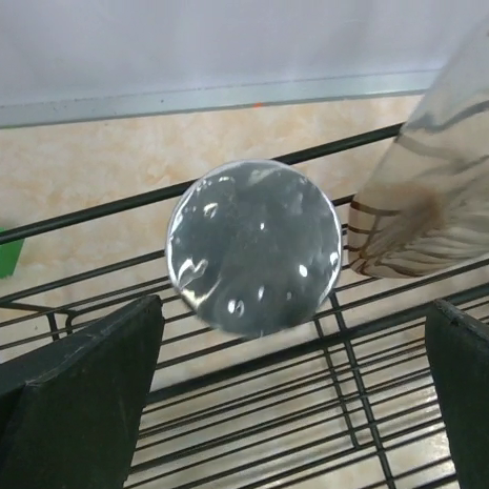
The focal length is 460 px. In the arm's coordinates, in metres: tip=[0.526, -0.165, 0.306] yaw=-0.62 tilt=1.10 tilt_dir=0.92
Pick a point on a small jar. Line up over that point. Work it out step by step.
Small jar: pixel (255, 247)
Going straight down, the gripper lands at: (289, 311)
Gap right in the picture ≈ -0.011 m
Gap up in the picture ≈ 0.019 m
Picture right, in the arm's axes = (cos(yaw), sin(yaw)) = (cos(-0.62), sin(-0.62)) = (0.814, -0.581)
Picture up, in the arm's axes = (-sin(yaw), cos(yaw)) = (0.581, 0.814)
Move = gap right · picture right + gap up · picture up = -0.011 · (0.814, -0.581) + 0.019 · (0.581, 0.814) = (0.002, 0.022) m
New position = tip + move = (0.526, -0.165) + (0.002, 0.022) = (0.528, -0.143) m
Length of the move = √(0.002² + 0.022²) = 0.022 m
Lined up before moving (within 0.02 m)? 0.022 ≥ 0.02, so no
